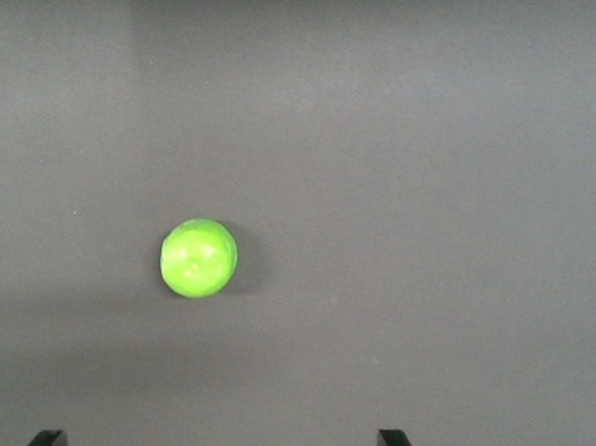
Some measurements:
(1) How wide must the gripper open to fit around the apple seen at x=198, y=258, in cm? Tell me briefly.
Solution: That'd be about 8 centimeters.
